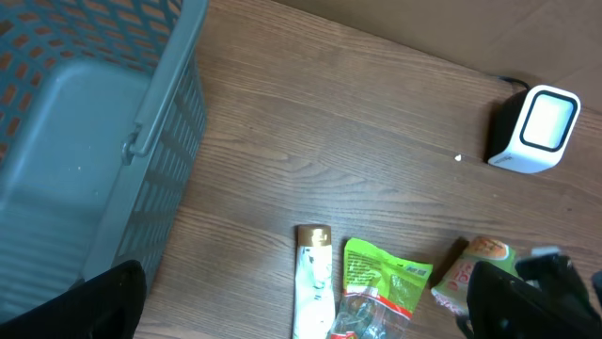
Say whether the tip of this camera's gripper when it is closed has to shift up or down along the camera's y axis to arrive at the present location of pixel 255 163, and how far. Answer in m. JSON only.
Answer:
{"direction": "up", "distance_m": 0.044}

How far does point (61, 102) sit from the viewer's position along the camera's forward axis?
451 millimetres

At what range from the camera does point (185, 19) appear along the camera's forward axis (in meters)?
0.232

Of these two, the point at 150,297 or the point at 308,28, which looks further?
the point at 308,28

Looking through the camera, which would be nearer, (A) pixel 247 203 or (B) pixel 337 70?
(A) pixel 247 203

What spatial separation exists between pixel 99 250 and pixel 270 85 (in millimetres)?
360

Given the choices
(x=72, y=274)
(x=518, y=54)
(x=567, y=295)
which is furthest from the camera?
(x=518, y=54)

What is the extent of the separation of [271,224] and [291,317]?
5.44 inches

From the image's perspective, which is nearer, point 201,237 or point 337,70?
point 201,237

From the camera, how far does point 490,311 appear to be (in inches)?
3.07

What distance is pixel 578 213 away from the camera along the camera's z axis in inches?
21.02

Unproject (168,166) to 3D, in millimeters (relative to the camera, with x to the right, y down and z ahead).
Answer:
(-139, -4, 316)

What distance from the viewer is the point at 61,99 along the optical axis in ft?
1.483

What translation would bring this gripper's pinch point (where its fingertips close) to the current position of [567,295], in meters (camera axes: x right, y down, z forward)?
(0.272, 0.094, 0.214)

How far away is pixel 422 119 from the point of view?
1.717 feet

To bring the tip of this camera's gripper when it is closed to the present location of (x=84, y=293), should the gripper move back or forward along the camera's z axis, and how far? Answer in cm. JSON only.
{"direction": "back", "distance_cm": 2.4}

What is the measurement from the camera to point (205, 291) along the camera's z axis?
0.436 m

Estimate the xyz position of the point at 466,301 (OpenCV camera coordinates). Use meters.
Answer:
(0.046, 0.037, 0.086)

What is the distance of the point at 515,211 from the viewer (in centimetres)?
51.8

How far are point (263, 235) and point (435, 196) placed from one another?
0.286 meters

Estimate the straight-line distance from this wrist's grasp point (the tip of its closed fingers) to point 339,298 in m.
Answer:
0.395

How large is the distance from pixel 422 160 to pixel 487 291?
0.464 metres

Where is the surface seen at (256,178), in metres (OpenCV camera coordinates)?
(-0.071, 0.012, 0.470)

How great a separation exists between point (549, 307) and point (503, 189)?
541 millimetres

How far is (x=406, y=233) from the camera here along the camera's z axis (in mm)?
488

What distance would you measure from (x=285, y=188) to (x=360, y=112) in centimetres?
17.9

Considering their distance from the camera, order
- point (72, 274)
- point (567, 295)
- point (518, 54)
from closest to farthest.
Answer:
point (567, 295)
point (72, 274)
point (518, 54)
